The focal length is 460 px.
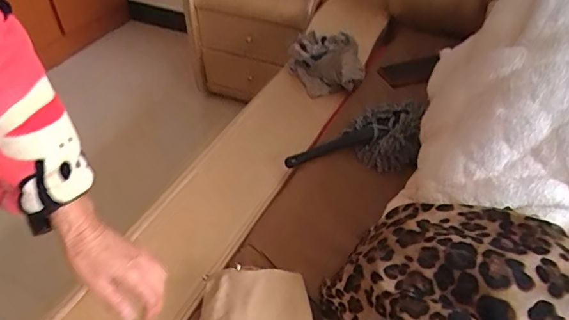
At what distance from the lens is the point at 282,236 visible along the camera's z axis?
76.5cm

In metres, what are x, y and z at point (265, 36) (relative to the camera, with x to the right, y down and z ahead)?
(-0.063, -0.413, 1.528)

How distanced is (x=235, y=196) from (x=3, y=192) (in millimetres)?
503

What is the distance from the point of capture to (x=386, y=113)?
923mm

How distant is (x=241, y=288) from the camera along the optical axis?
63.9 cm

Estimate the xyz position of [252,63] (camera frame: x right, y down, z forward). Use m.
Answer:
(-0.109, -0.334, 1.580)

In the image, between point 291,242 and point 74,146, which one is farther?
point 291,242

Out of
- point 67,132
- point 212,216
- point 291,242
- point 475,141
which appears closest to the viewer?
point 67,132

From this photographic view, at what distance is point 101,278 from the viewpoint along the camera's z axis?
1.648 ft

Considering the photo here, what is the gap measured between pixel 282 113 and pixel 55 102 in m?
0.671

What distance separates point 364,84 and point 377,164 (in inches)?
10.43

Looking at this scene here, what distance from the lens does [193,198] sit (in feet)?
3.326

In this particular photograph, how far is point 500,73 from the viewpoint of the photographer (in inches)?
25.69

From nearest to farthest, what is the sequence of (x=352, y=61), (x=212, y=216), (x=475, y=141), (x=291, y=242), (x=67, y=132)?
(x=67, y=132), (x=475, y=141), (x=291, y=242), (x=212, y=216), (x=352, y=61)

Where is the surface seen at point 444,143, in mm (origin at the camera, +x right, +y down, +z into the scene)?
(244, -25, 698)

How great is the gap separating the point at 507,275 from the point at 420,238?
0.328 feet

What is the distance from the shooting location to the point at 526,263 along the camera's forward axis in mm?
493

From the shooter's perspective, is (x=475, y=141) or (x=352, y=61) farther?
(x=352, y=61)

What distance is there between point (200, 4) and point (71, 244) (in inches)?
51.87

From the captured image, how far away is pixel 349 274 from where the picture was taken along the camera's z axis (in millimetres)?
600

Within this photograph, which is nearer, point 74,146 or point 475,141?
point 74,146

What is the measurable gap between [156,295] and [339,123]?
57.1 centimetres

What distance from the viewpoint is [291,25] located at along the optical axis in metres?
1.451
